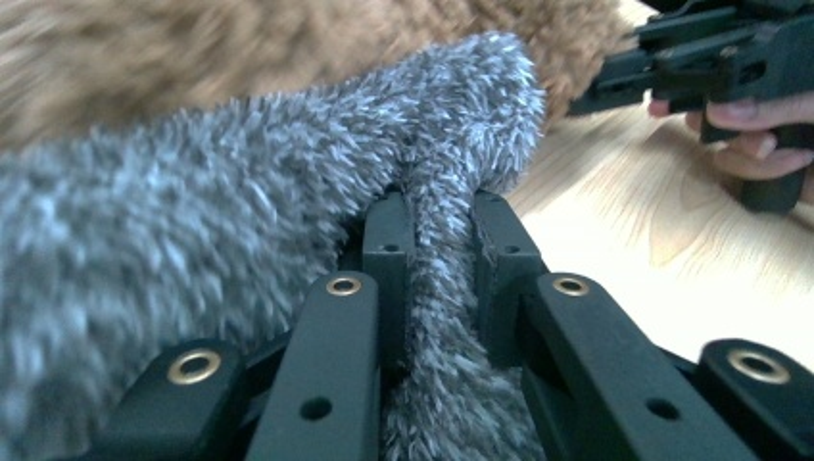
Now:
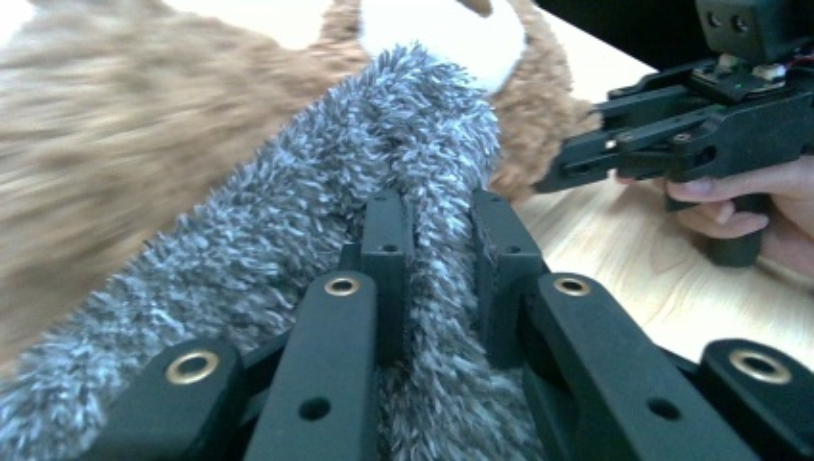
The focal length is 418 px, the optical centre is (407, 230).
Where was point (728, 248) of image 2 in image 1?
[763, 193]
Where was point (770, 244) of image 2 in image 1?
[811, 187]
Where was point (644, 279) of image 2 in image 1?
[674, 212]
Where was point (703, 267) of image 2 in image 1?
[734, 211]
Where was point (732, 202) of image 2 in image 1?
[774, 135]
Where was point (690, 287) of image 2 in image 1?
[718, 230]
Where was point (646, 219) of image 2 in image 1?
[675, 160]
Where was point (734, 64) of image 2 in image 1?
out of view
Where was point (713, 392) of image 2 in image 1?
on the gripper
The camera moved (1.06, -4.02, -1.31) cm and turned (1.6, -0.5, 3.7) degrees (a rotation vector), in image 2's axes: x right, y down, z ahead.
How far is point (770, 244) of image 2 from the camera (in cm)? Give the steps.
Match in image 1: (811, 187)
Lens distortion: small
Corrected for the turn = (811, 187) rotated by (-1.6, 0.5, -3.7) degrees = (813, 172)
Disparity in y = 172 - 244 = -72 px
Pixels from centre = 172 - 230 = -58 px
Depth = (focal length × move down - pixels from centre × move ahead) / disparity = (418 × (-4.02) - (-58) × (-1.31)) / (-72) = (-1680.36 - 75.98) / (-72) = -1756.34 / (-72) = 24.4 cm
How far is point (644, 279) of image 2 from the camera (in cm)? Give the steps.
Match in image 1: (674, 212)
Lens distortion: small
Corrected for the turn = (674, 212) rotated by (-1.6, 0.5, -3.7) degrees = (677, 206)
Disparity in y = 206 - 279 = -73 px
Pixels from centre = 206 - 230 = -24 px
Depth = (focal length × move down - pixels from centre × move ahead) / disparity = (418 × (-4.02) - (-24) × (-1.31)) / (-73) = (-1680.36 - 31.44) / (-73) = -1711.8 / (-73) = 23.4 cm
